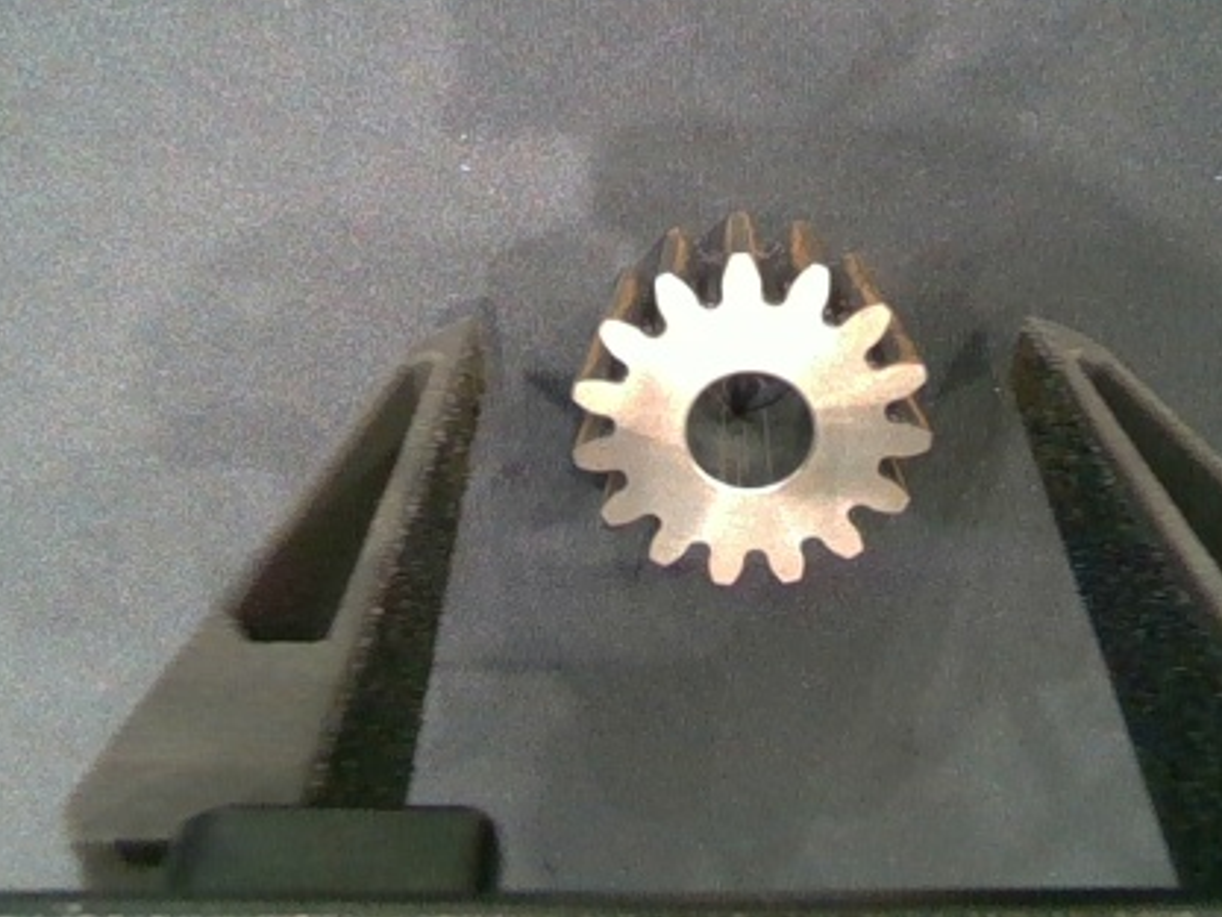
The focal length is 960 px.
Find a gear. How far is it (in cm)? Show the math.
Location: (747, 348)
Opposite edges: (599, 337), (891, 462)
Size in the image = sqrt((891 - 599)**2 + (462 - 337)**2) = 318 px
Real size ~ 3.7 cm
Distance = focal length * real size / size in the image = 960 * 3.7 / 318 = 11.2 cm
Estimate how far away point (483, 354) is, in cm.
13.3
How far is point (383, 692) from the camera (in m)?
0.080
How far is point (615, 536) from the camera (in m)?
0.146
